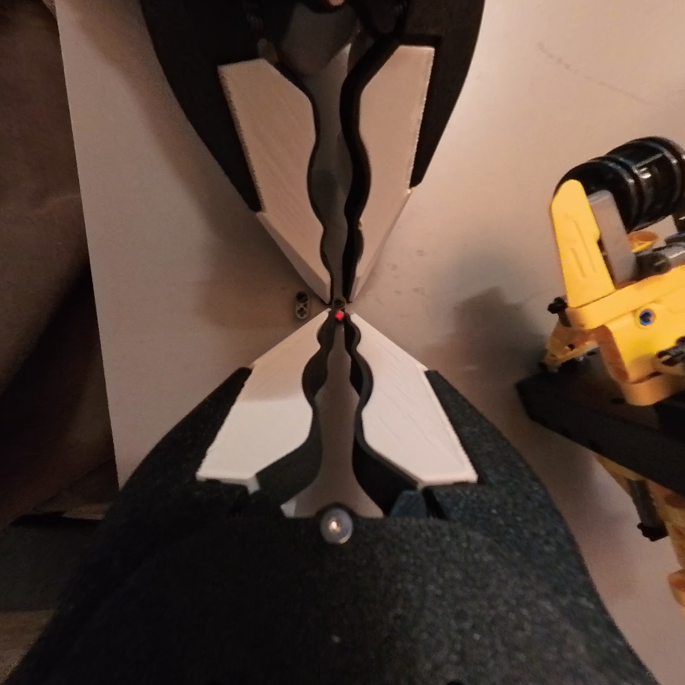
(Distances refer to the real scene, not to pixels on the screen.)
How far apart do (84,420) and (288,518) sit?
0.656 ft

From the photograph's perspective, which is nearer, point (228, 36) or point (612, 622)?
point (612, 622)

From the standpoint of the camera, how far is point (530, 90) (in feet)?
0.51

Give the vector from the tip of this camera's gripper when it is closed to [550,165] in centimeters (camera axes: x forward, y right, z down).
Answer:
(0.6, 11.5, -8.4)

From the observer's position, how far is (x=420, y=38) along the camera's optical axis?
86 mm

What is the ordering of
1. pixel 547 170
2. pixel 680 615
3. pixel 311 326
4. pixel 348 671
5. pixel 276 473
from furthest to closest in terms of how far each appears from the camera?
pixel 680 615 → pixel 547 170 → pixel 311 326 → pixel 276 473 → pixel 348 671

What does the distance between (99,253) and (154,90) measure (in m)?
0.09

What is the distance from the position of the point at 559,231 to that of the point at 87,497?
366 millimetres

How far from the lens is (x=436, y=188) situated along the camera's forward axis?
0.526 ft

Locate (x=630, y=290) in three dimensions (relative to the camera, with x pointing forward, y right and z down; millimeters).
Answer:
(94, 94, -17)

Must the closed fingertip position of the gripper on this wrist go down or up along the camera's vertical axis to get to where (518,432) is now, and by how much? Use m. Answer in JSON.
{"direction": "down", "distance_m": 0.069}

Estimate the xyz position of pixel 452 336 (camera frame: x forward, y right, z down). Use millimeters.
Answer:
(169, 64, -3)

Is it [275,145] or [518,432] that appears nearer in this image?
[275,145]

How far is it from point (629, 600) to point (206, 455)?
28.4 centimetres

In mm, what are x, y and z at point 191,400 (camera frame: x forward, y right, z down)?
(172, -91, 35)

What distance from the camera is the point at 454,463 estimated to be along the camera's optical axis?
0.07 m

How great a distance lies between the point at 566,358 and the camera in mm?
154

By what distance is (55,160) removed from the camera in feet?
0.52

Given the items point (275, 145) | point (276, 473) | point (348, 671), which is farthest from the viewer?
point (275, 145)

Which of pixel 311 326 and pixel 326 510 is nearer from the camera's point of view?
pixel 326 510

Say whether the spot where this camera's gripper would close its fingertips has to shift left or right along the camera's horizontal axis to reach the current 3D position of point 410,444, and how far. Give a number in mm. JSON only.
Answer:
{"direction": "right", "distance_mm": 17}

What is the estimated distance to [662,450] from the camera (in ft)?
0.32

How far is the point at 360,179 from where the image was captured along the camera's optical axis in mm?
116

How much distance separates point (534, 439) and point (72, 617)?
0.21 m

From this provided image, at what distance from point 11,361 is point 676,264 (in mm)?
279

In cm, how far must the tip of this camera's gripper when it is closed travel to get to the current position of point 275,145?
8.0

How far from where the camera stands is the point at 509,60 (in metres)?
0.15
